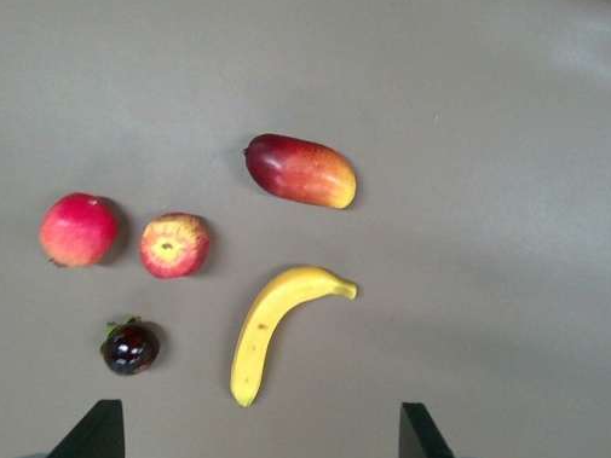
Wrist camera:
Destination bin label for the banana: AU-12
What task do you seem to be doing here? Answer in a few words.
Probably picking up produce
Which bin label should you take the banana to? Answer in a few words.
Bin AU-12
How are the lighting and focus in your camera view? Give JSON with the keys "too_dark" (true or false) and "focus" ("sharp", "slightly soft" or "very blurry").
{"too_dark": false, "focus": "slightly soft"}
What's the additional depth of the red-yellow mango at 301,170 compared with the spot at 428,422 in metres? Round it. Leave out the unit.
0.34
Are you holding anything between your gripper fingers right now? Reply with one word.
No
